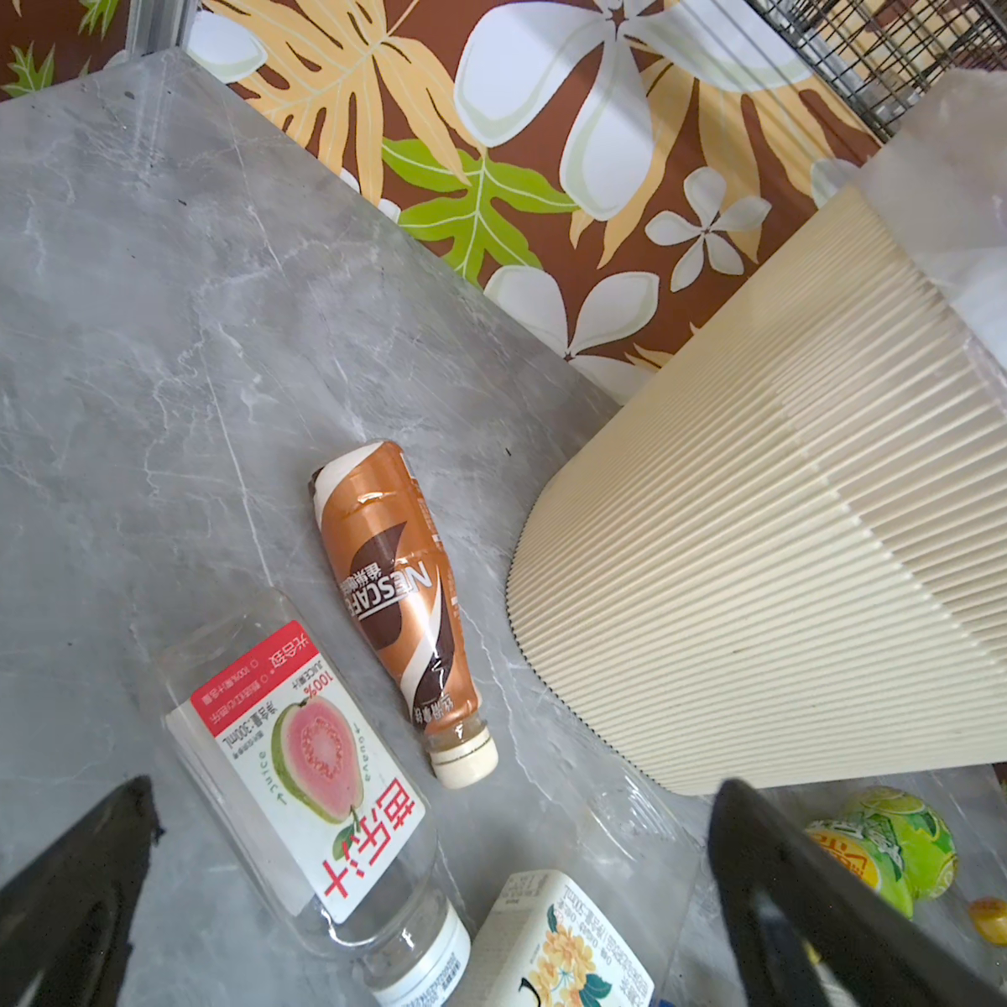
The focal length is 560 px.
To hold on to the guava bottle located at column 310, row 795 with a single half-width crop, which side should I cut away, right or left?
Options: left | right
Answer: right
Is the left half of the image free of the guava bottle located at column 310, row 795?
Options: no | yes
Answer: no
